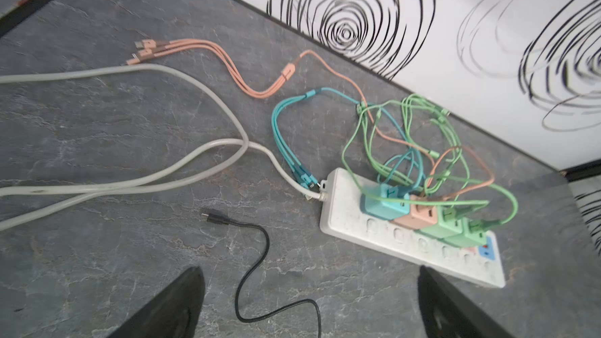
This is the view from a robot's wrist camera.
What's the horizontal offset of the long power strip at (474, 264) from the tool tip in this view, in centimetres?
24 centimetres right
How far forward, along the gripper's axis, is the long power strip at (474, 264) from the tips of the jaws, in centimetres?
16 centimetres
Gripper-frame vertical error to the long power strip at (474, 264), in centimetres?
20 centimetres down
